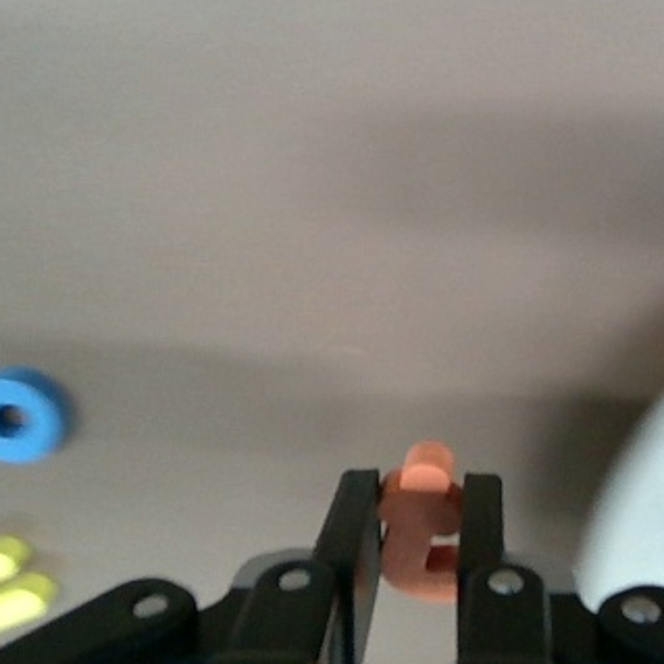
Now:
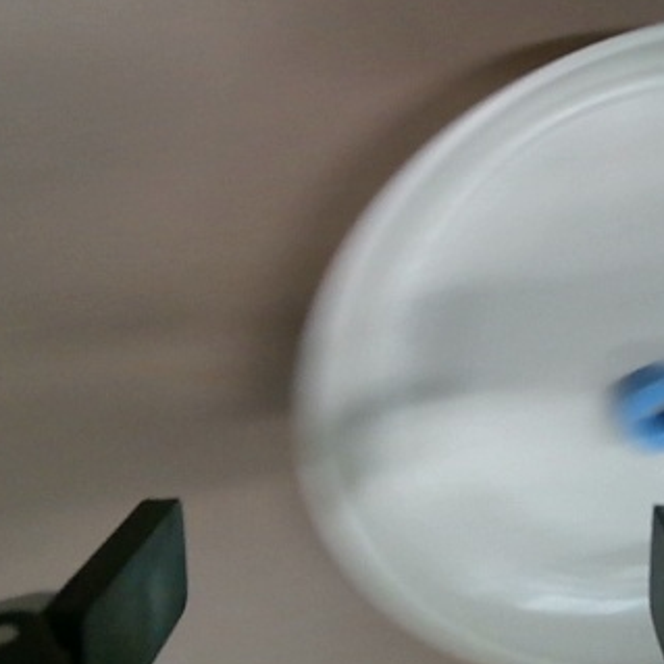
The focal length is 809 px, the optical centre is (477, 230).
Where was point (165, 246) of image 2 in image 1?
[515, 312]
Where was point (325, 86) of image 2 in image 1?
out of view
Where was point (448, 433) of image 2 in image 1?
out of view
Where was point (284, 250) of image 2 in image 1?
[616, 346]
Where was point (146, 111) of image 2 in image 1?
[554, 189]
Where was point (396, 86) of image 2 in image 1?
out of view
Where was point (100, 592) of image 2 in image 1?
on the gripper
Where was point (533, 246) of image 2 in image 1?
out of view
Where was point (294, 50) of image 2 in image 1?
out of view
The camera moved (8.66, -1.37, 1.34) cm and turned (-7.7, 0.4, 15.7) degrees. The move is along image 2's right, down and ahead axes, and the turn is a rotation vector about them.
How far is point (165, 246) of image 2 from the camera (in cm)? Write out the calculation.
Same point in image 1: (515, 312)
Lens distortion: small
Without the rotation = (515, 312) rotated by (7.7, -0.4, -15.7) degrees = (515, 192)
Parallax in x = 515 - 165 = 350 px
Pixels from centre = 515 - 477 = 38 px
Depth = (focal length · move right - pixels from centre · move ahead) / parallax = (809 · 8.66 - 38 · 1.34) / 350 = (7005.94 - 50.92) / 350 = 6955.02 / 350 = 19.9 cm
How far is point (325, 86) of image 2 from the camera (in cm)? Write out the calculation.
Same point in image 1: out of view, so can't triangulate
Depth by eye ≈ 18.6 cm
